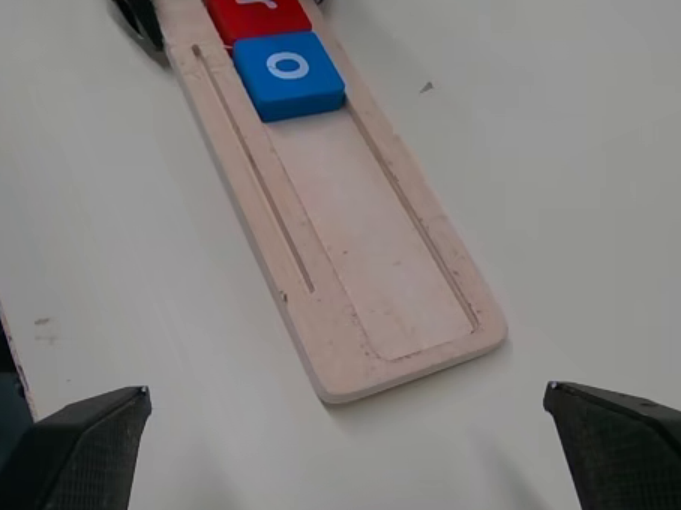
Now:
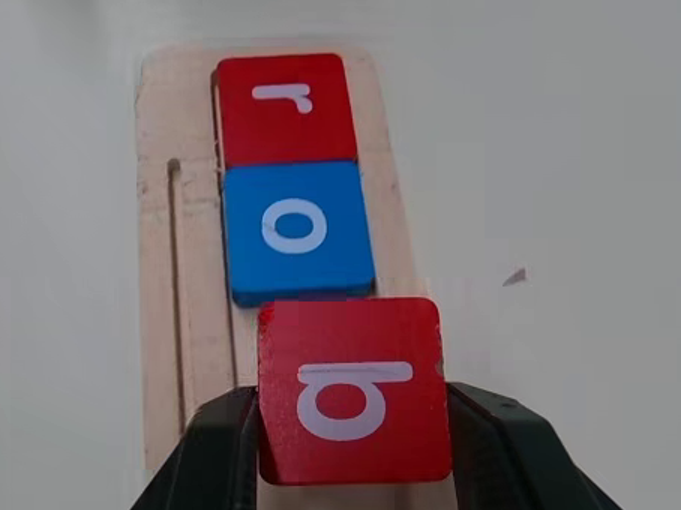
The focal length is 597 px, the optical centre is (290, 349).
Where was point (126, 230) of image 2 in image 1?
[183, 121]
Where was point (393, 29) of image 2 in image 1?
out of view
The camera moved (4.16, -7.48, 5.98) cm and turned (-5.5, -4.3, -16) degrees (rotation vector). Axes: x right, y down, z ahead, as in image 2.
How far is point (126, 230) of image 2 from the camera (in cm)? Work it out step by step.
Same point in image 1: (183, 121)
Lens distortion: small
Without the rotation = (183, 121) rotated by (5.5, 4.3, 16) degrees = (302, 40)
Disparity in y = 40 - 230 = -190 px
Pixels from centre = 40 - 349 = -309 px
Depth = (focal length * move down - pixels from centre * move ahead) / disparity = (597 * (-7.48) - (-309) * 5.98) / (-190) = (-4465.56 - (-1847.82)) / (-190) = -2617.74 / (-190) = 13.8 cm
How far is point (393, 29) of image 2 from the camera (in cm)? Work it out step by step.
Same point in image 1: out of view, so can't triangulate
Depth by eye ~ 15.9 cm
